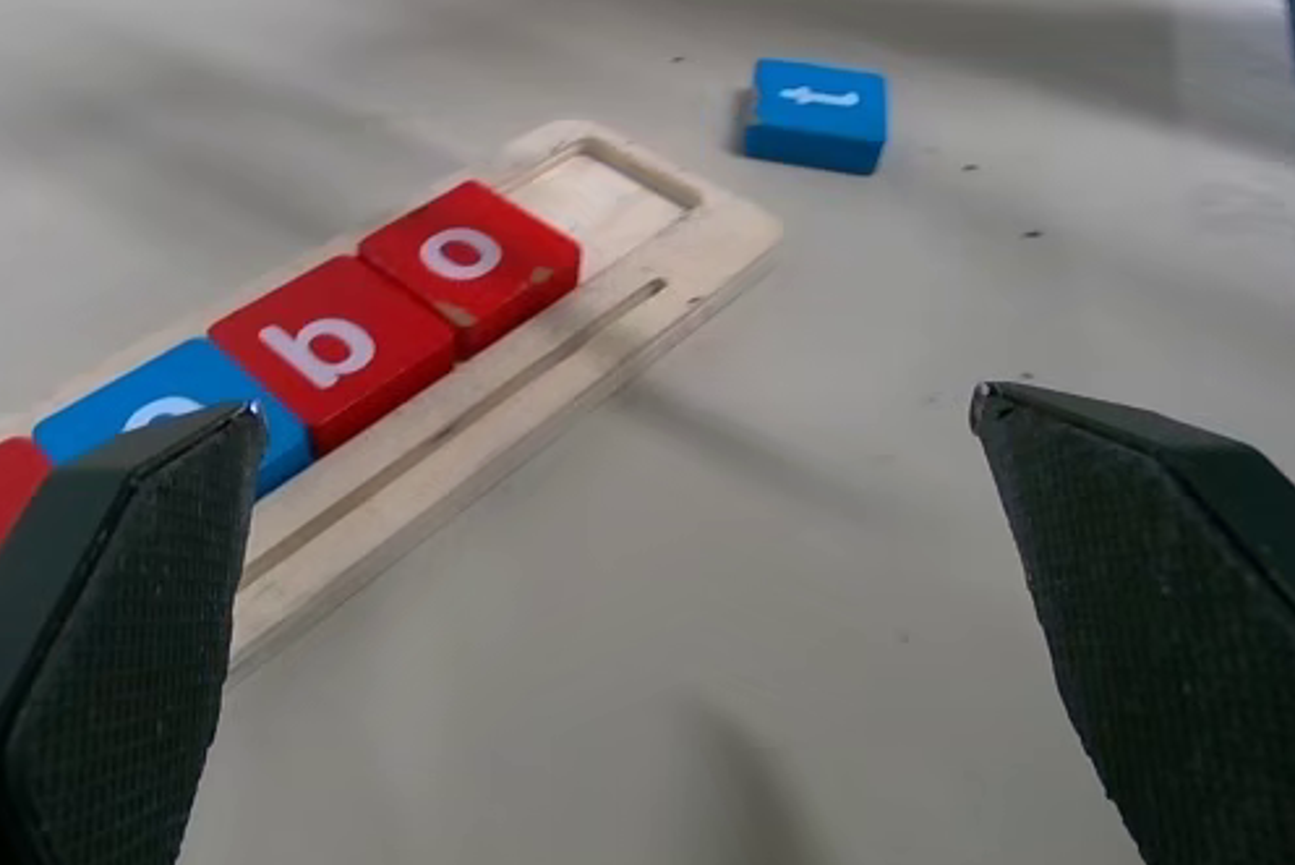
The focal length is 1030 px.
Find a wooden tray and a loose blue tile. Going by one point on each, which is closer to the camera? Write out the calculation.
Wooden tray: pixel (599, 304), depth ≈ 19.5 cm
Loose blue tile: pixel (818, 111), depth ≈ 23.6 cm
Depths: 19.5 < 23.6
Closer to the camera: wooden tray
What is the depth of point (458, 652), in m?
0.142
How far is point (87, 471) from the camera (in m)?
0.078
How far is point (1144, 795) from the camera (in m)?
0.076
